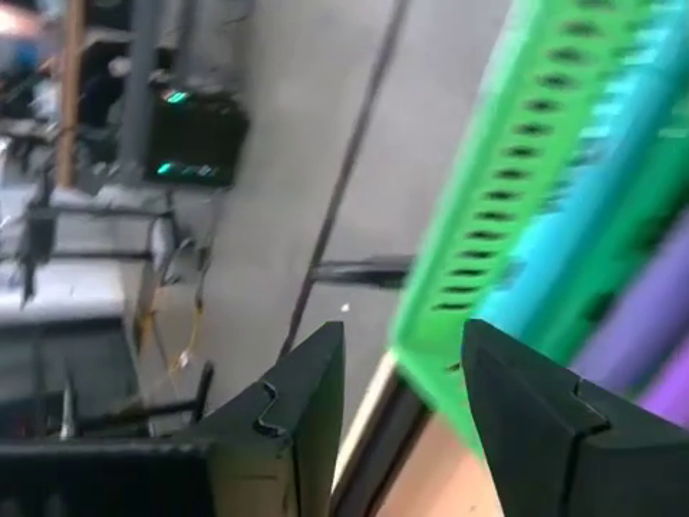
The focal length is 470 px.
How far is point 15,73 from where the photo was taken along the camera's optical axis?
2552 millimetres

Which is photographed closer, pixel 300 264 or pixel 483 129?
pixel 483 129

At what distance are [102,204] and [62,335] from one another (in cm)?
177.5

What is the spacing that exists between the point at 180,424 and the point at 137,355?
1.497 meters

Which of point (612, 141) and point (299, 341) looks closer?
point (612, 141)

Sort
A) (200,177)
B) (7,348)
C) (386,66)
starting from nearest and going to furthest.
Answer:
(386,66) → (200,177) → (7,348)

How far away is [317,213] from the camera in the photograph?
1.941 m

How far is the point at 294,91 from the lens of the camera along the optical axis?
209.9 cm

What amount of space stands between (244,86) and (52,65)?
104.6cm

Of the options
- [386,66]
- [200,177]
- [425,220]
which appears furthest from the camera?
[200,177]

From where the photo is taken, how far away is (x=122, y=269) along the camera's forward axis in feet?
14.860

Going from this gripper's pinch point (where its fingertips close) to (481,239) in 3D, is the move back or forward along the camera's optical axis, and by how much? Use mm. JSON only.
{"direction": "forward", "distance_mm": 32}

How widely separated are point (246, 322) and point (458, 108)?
67.90 inches

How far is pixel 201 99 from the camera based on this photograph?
8.033 feet

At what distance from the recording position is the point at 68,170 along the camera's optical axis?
2.485 m

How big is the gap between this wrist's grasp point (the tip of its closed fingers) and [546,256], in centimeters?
5.8

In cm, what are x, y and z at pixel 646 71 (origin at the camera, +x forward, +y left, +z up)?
(11.8, -7.9, 4.9)

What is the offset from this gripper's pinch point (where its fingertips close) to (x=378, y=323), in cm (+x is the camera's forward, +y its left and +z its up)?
(150.0, -10.3, -20.7)

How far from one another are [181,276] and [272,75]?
1827mm

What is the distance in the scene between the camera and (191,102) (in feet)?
7.883

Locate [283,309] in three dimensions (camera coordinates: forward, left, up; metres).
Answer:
(2.204, 0.284, -0.239)

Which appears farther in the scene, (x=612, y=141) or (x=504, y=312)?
(x=504, y=312)

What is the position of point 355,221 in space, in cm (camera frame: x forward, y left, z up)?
(172.5, -4.1, 13.6)

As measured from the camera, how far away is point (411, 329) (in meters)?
0.153

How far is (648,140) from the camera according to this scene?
0.400 feet

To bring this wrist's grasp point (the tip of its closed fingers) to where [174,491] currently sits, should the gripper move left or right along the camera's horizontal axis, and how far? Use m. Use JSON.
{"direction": "left", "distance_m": 0.029}

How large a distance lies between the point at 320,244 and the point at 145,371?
3014mm
